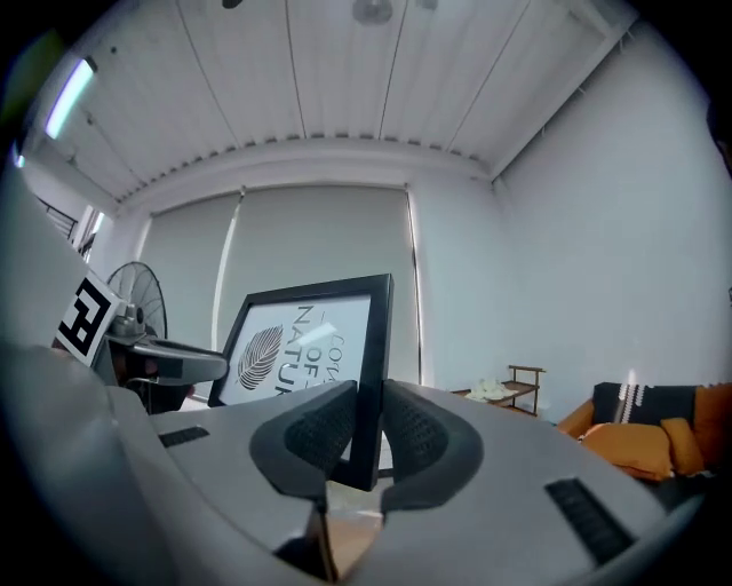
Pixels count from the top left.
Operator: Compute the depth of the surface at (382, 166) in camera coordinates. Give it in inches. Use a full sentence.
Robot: The z-distance from the camera to the surface at (382, 166) is 62.1 in.
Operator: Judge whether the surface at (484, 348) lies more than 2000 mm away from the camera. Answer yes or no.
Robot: No.
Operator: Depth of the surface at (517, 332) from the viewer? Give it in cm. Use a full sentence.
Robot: The surface at (517, 332) is at a depth of 141.5 cm.
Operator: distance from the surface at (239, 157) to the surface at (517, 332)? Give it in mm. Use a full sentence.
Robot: The distance from the surface at (239, 157) to the surface at (517, 332) is 3516 mm.
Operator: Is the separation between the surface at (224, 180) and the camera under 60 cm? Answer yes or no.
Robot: No.
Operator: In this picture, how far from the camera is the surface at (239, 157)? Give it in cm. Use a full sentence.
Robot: The surface at (239, 157) appears at a camera distance of 137.4 cm.
